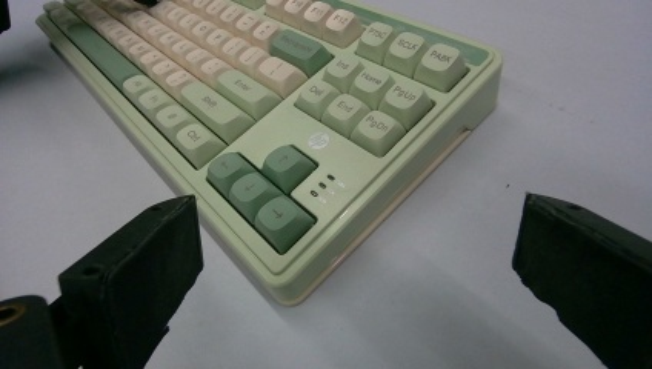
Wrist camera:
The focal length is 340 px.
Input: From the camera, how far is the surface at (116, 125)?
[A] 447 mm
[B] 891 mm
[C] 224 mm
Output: [C]
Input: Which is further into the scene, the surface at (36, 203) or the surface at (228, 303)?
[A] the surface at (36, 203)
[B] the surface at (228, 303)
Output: [A]
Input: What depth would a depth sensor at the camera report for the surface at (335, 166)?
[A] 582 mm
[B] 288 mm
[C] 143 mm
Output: [C]
